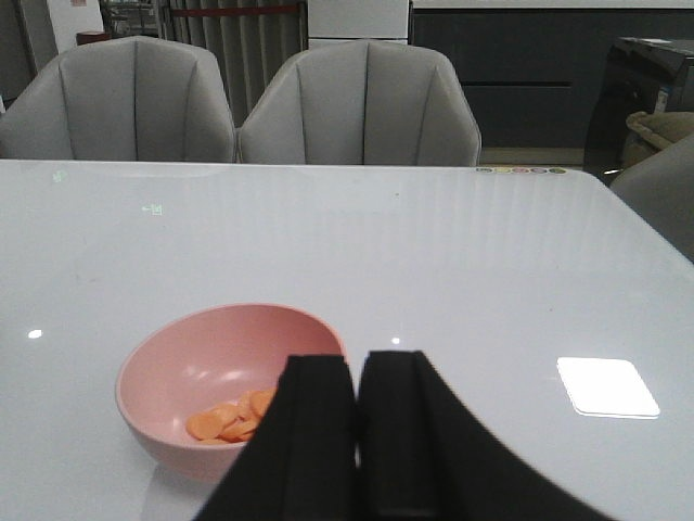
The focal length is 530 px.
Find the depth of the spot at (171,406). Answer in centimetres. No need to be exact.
34 cm
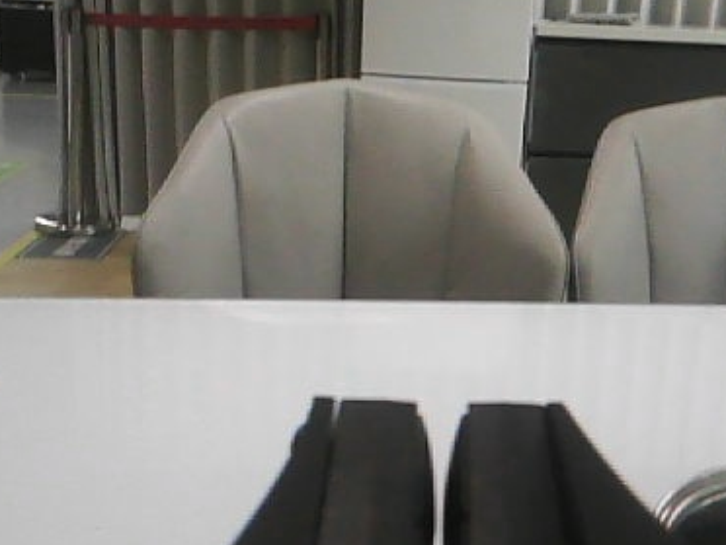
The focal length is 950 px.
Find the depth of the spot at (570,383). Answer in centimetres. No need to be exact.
72 cm
